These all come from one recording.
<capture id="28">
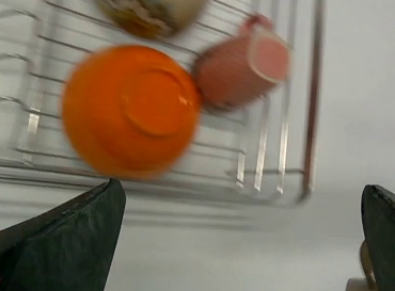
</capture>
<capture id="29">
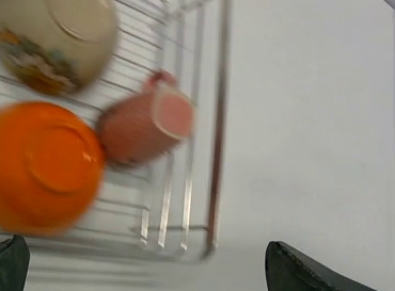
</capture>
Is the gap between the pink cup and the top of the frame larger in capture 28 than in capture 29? no
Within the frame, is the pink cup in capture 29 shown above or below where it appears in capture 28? below
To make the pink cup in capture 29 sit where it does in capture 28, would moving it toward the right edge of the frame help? yes
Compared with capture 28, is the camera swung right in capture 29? yes
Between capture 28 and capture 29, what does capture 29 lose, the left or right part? left
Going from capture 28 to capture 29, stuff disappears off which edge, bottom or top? bottom
